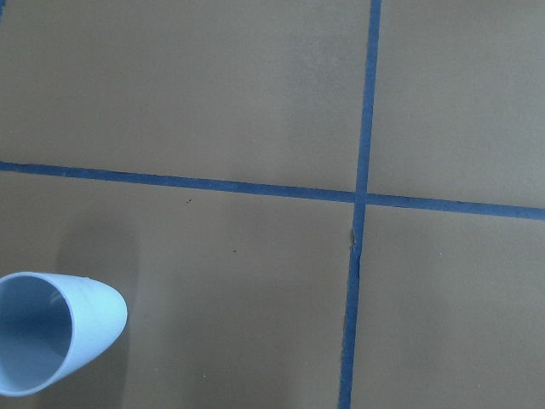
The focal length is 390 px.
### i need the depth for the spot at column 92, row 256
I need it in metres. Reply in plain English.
The camera is separated from the spot at column 92, row 256 by 0.369 m.

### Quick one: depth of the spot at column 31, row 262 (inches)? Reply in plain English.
The spot at column 31, row 262 is at a depth of 14.7 in.

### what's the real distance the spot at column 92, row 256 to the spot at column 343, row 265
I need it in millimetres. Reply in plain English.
As the crow flies, the spot at column 92, row 256 to the spot at column 343, row 265 is 233 mm.

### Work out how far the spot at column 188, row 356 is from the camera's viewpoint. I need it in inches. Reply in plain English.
The estimated depth of the spot at column 188, row 356 from the camera is 13.7 in.

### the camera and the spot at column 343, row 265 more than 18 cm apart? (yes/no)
yes

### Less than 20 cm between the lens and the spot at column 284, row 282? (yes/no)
no

